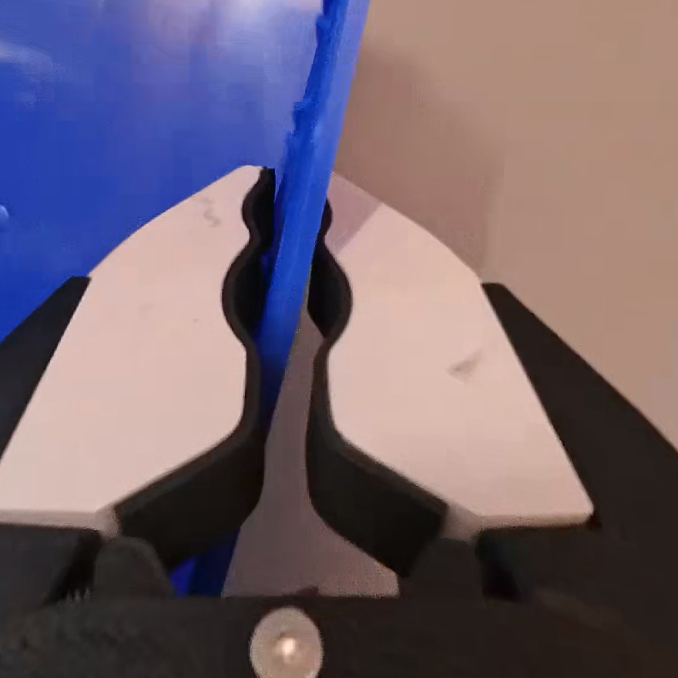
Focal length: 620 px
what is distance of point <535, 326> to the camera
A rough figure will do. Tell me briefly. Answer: That's 9 cm.
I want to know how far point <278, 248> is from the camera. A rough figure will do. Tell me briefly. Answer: It's about 12 cm away.
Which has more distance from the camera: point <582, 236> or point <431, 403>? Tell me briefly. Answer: Point <582, 236> is further.
